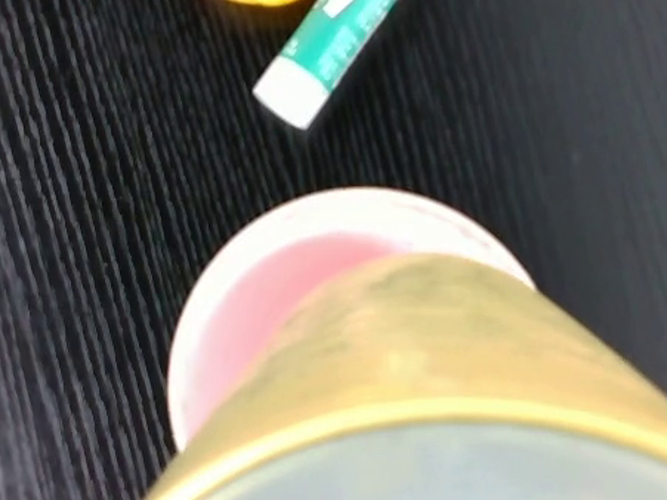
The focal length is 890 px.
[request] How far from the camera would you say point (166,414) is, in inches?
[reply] 11.4
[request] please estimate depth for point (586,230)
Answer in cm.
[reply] 29.3
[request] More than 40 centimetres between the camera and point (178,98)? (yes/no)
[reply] no
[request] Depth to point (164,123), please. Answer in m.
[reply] 0.295
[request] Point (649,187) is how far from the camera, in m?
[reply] 0.295
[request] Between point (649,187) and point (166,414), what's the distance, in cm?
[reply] 17.3
